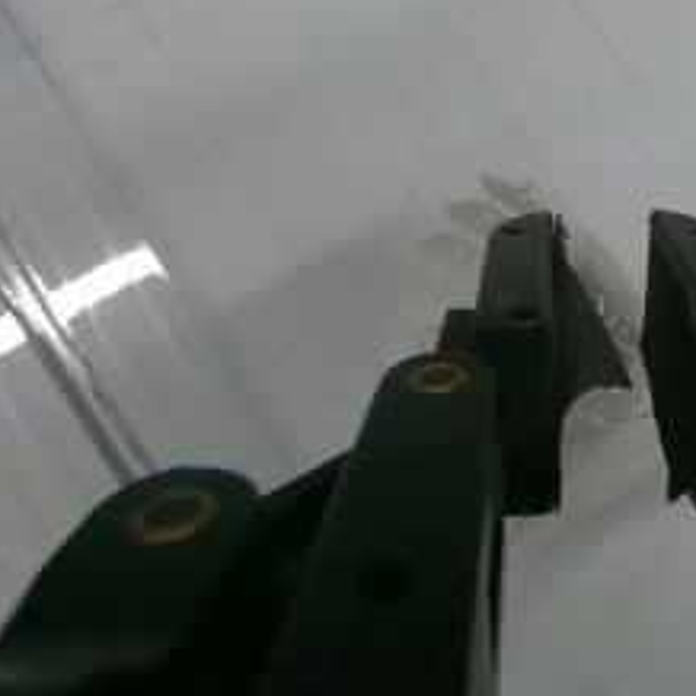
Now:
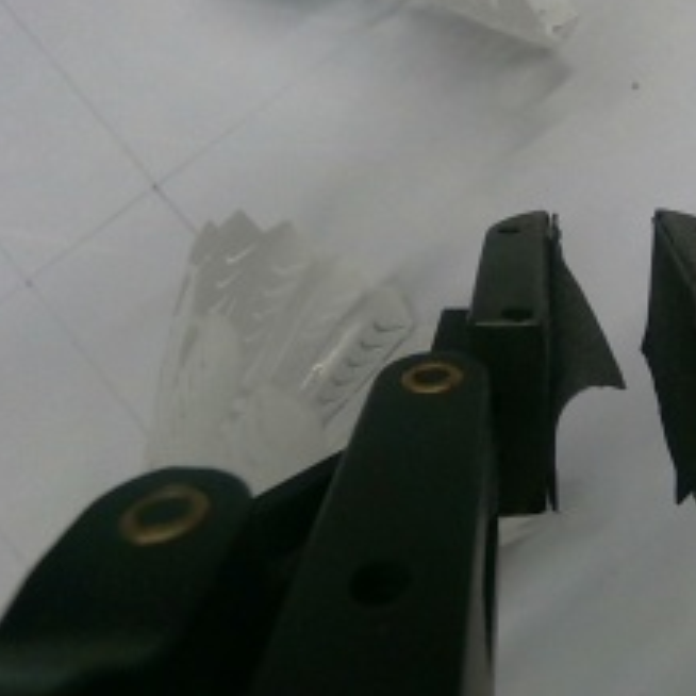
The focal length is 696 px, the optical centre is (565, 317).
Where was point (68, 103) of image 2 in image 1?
out of view
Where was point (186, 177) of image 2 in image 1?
out of view
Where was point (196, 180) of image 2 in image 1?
out of view
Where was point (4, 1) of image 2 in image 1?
out of view
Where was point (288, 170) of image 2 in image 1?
out of view
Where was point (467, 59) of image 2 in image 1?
out of view
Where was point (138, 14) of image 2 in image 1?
out of view
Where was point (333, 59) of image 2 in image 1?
out of view
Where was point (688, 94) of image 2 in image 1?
out of view
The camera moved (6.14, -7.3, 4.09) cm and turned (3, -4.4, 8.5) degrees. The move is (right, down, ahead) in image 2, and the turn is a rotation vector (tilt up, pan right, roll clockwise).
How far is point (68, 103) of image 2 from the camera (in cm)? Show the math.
Match in image 1: out of view, so can't triangulate
Depth by eye ≈ 14.4 cm
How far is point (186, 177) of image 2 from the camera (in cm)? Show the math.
Match in image 1: out of view, so can't triangulate
Depth by eye ≈ 14.2 cm
